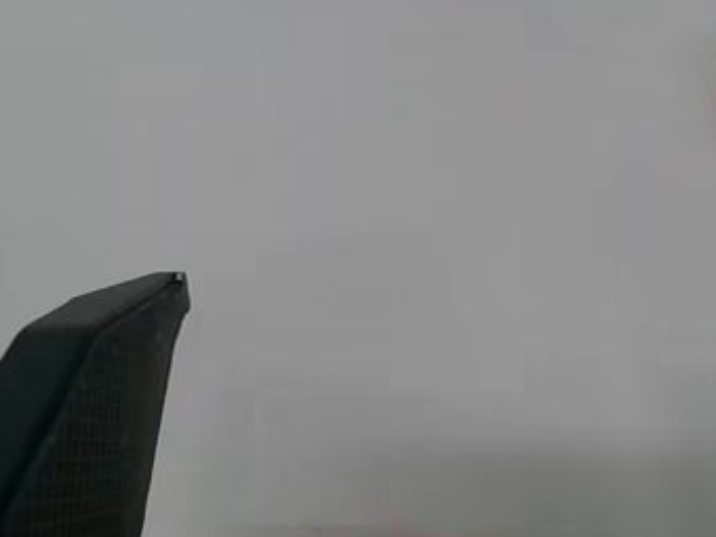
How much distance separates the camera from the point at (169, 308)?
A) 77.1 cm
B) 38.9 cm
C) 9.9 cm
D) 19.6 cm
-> C
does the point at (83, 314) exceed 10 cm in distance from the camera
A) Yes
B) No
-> B
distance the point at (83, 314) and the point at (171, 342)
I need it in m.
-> 0.021 m.
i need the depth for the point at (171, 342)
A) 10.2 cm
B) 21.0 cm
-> A
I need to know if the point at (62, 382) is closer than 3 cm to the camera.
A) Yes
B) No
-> B
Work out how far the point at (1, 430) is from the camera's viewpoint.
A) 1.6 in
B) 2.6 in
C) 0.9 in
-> B
